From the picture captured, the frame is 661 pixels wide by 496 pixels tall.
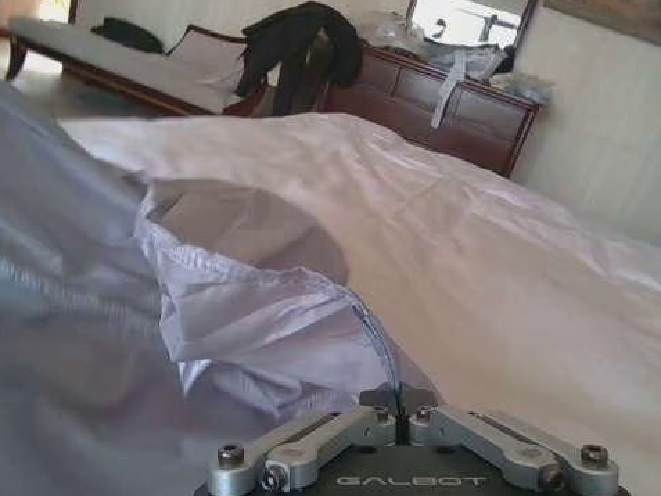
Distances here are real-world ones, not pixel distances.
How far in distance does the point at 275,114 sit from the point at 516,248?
91.00 inches

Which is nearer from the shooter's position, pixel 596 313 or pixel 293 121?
pixel 596 313

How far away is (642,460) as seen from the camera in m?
0.36

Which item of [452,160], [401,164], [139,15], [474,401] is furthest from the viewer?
[139,15]

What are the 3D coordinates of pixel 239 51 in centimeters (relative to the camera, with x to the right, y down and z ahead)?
(-59.4, -128.7, 366.9)

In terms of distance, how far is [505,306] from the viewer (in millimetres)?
570

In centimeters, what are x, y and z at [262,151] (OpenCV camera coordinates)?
(-10.4, -15.0, 86.5)

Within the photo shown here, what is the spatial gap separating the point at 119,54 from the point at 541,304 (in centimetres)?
331.4

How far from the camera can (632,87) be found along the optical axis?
3.05 metres

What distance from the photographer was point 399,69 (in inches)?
118.09

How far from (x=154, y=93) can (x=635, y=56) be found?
2760mm

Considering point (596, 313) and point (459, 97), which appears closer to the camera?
point (596, 313)

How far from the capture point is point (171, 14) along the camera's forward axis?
12.817 ft

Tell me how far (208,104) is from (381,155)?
210.8 cm

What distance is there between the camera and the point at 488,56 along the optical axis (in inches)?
113.32

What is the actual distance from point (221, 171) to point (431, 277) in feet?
0.93

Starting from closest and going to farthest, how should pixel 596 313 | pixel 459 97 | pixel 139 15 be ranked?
pixel 596 313, pixel 459 97, pixel 139 15

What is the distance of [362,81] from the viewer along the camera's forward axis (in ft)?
10.13

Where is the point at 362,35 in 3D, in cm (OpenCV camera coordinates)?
(18.3, -119.0, 308.5)

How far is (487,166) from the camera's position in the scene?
294.0cm

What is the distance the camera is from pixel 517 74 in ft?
9.58

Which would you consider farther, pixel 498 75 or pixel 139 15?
pixel 139 15

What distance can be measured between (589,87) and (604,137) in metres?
0.31
